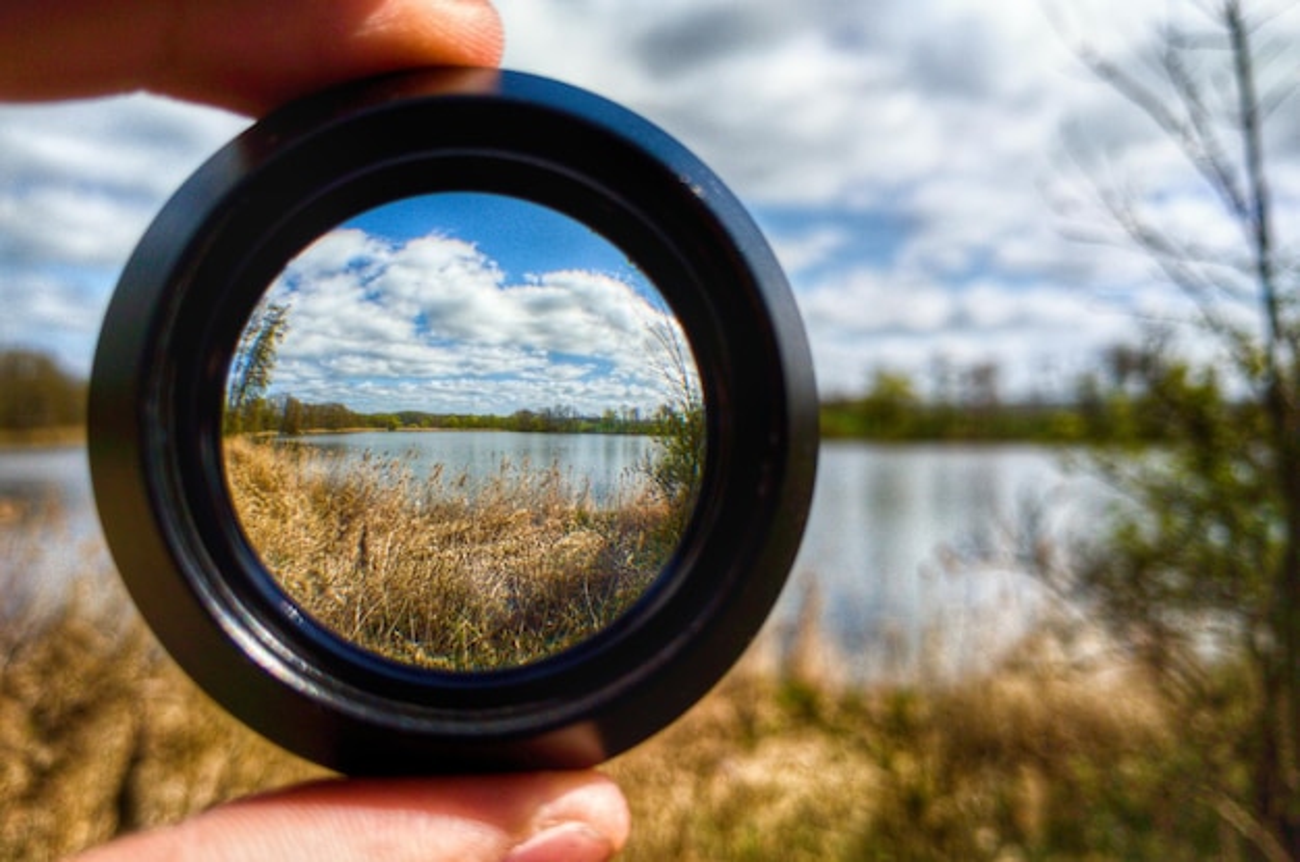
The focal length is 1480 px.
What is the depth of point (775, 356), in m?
0.118
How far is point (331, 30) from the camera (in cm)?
13.1
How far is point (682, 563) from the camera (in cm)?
12.0
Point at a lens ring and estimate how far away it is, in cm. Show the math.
Position in the image: (227, 287)
Opposite edges: (90, 418), (813, 418)
Apparent span = 813 − 90 = 723 px
Actual span ≈ 5.8 cm
Distance from the camera = focal length × actual span ÷ apparent span = 1480 × 5.8 ÷ 723 = 11.9 cm
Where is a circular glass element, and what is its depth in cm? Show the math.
Position in the image: (464, 431)
Opposite edges: (235, 352), (688, 514)
Apparent span = √((688 − 235)² + (514 − 352)²) = 481 px
Actual span ≈ 3.8 cm
Distance from the camera = focal length × actual span ÷ apparent span = 1480 × 3.8 ÷ 481 = 11.7 cm
